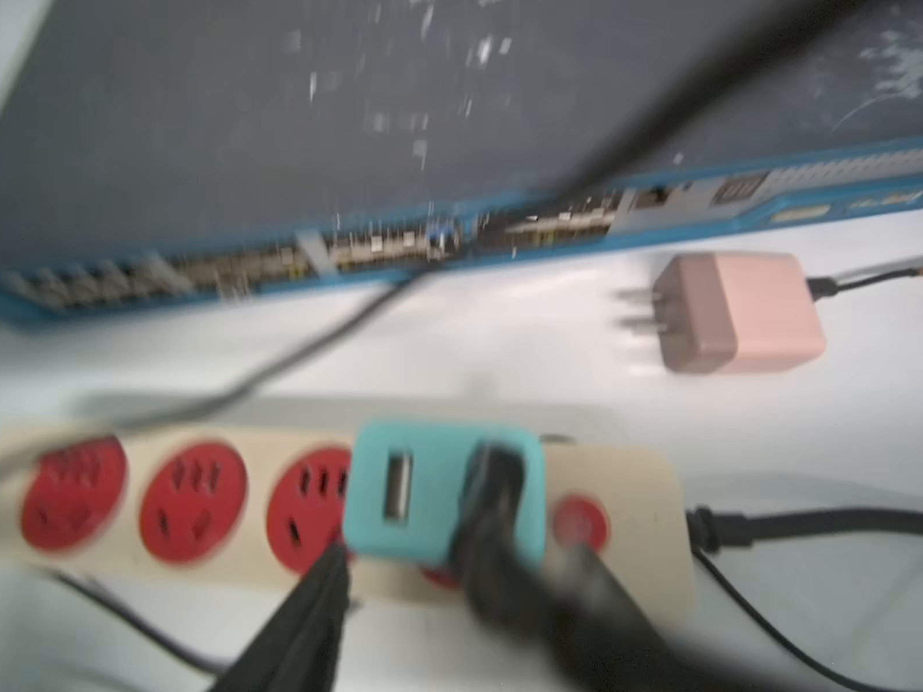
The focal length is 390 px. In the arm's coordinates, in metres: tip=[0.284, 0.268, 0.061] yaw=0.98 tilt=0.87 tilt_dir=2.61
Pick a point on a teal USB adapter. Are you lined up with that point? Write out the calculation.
Teal USB adapter: at (445, 486)
Where the gripper would land if lowered vertically: (457, 562)
Error right in the picture ≈ -0.001 m
Error up in the picture ≈ 0.015 m
Picture right, in the arm's axes = (cos(yaw), sin(yaw)) = (cos(0.98), sin(0.98)) = (0.557, 0.830)
Picture up, in the arm's axes = (-sin(yaw), cos(yaw)) = (-0.830, 0.557)
Move = error right * picture right + error up * picture up = -0.001 * (0.557, 0.830) + 0.015 * (-0.830, 0.557) = (-0.013, 0.008) m
Target = tip + move = (0.284, 0.268) + (-0.013, 0.008) = (0.271, 0.276) m
Distance to move = sqrt((-0.013)^2 + 0.008^2) = 0.015 m
Lined up (within 0.02 m)? 0.015 < 0.02, so yes
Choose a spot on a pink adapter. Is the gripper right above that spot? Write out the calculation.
Pink adapter: at (742, 313)
Where the gripper would land if lowered vertically: (457, 562)
Error right in the picture ≈ 0.101 m
Error up in the picture ≈ 0.075 m
Picture right, in the arm's axes = (cos(yaw), sin(yaw)) = (cos(0.98), sin(0.98)) = (0.557, 0.830)
Picture up, in the arm's axes = (-sin(yaw), cos(yaw)) = (-0.830, 0.557)
Move = error right * picture right + error up * picture up = 0.101 * (0.557, 0.830) + 0.075 * (-0.830, 0.557) = (-0.006, 0.126) m
Target = tip + move = (0.284, 0.268) + (-0.006, 0.126) = (0.278, 0.394) m
Distance to move = sqrt((-0.006)^2 + 0.126^2) = 0.126 m
Lined up (within 0.02 m)? 0.126 >= 0.02, so no
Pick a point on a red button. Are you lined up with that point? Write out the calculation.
Red button: at (578, 523)
Where the gripper would land if lowered vertically: (457, 562)
Error right in the picture ≈ 0.035 m
Error up in the picture ≈ 0.009 m
Picture right, in the arm's axes = (cos(yaw), sin(yaw)) = (cos(0.98), sin(0.98)) = (0.557, 0.830)
Picture up, in the arm's axes = (-sin(yaw), cos(yaw)) = (-0.830, 0.557)
Move = error right * picture right + error up * picture up = 0.035 * (0.557, 0.830) + 0.009 * (-0.830, 0.557) = (0.012, 0.034) m
Target = tip + move = (0.284, 0.268) + (0.012, 0.034) = (0.296, 0.302) m
Distance to move = sqrt(0.012^2 + 0.034^2) = 0.036 m
Lined up (within 0.02 m)? 0.036 >= 0.02, so no
